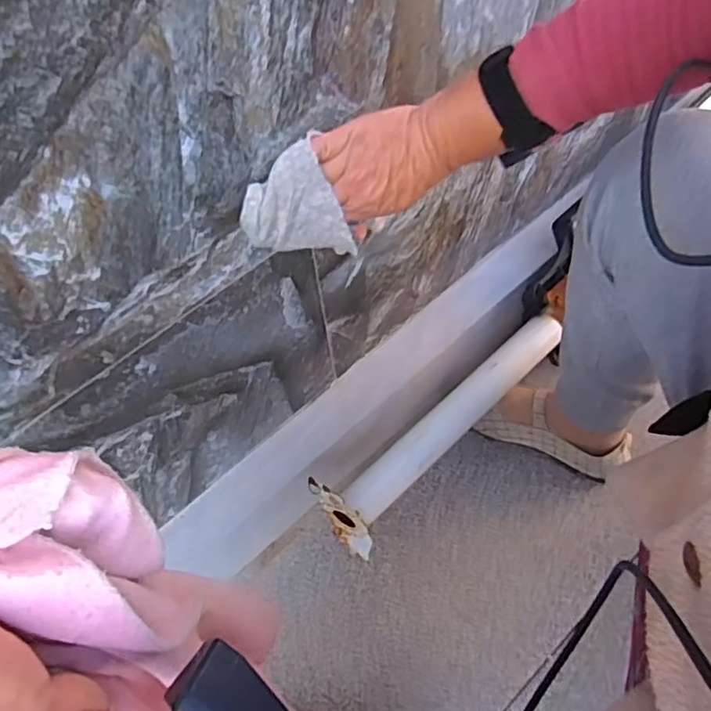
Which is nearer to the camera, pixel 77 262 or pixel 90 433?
pixel 77 262

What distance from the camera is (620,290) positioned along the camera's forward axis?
0.51 meters

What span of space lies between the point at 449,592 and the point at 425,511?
0.10 m

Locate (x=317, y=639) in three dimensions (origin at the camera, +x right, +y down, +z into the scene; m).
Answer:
(-0.045, 0.335, 0.723)

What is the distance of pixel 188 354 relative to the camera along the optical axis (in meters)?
0.51

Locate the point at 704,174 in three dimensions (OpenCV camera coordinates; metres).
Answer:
(0.251, -0.130, 0.440)

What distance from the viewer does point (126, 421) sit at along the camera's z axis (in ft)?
1.68

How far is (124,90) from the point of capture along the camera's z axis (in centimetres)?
32.8

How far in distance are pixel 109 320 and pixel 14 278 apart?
0.08 metres

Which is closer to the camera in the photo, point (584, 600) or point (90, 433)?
point (90, 433)

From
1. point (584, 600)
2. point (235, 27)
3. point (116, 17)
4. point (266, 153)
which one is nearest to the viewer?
point (116, 17)

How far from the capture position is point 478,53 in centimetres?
53.0

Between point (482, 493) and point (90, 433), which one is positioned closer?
point (90, 433)

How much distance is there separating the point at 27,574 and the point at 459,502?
633 millimetres

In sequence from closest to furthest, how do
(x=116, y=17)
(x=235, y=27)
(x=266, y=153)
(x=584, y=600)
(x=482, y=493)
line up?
(x=116, y=17)
(x=235, y=27)
(x=266, y=153)
(x=584, y=600)
(x=482, y=493)

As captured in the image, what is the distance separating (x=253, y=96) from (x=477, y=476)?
0.58 meters

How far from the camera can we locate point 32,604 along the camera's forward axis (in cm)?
22.7

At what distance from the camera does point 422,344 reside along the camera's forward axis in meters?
0.79

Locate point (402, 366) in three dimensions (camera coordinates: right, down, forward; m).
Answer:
(0.060, 0.013, 0.779)

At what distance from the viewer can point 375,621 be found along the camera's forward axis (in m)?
0.73

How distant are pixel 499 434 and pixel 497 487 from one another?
0.07 metres

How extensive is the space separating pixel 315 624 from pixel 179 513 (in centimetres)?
21.8

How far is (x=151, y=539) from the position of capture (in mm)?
280
